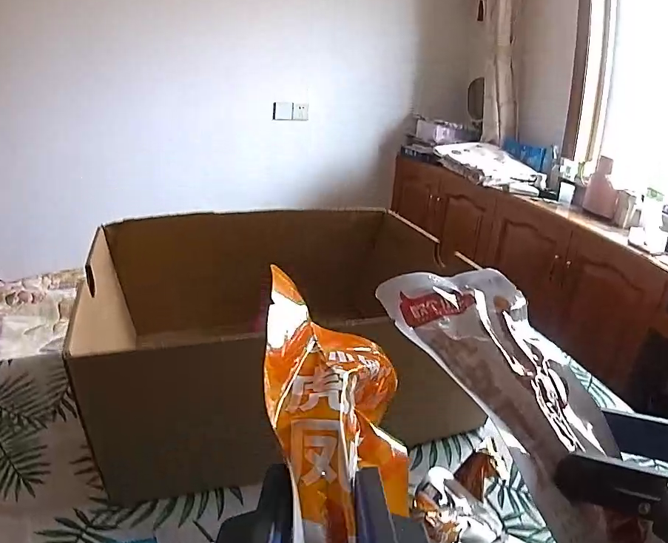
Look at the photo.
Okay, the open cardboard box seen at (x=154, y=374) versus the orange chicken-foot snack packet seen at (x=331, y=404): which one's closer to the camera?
the orange chicken-foot snack packet
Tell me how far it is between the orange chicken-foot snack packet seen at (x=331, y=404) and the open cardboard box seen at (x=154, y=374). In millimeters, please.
134 millimeters
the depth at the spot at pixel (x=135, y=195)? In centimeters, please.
188.8 centimeters
